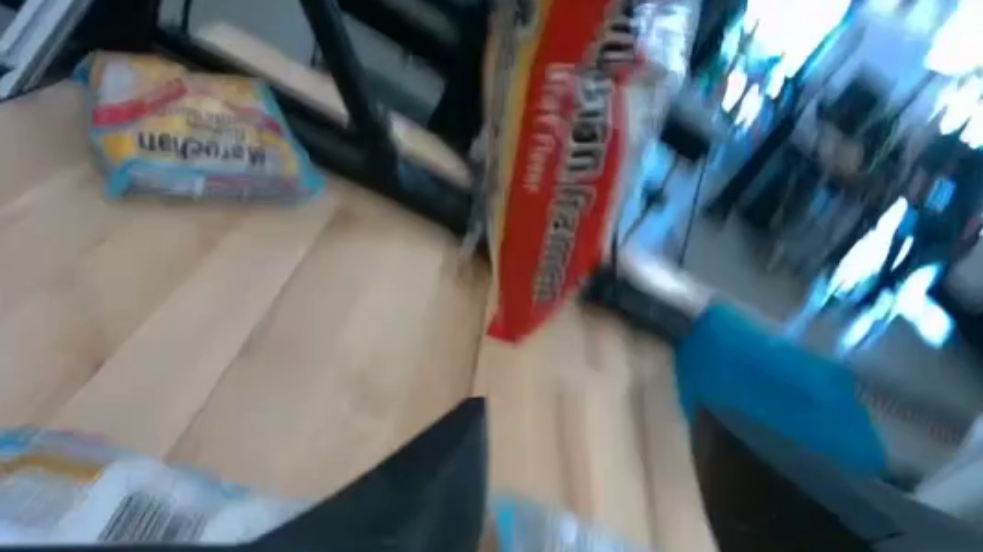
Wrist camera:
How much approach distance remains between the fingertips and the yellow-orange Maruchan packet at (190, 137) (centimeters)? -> 31 centimeters.
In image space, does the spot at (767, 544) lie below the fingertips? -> Yes.
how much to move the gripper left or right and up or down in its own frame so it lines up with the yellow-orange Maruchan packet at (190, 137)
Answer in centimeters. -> 24 centimeters left, 3 centimeters up.
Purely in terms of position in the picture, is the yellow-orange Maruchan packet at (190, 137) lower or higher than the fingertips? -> Higher.
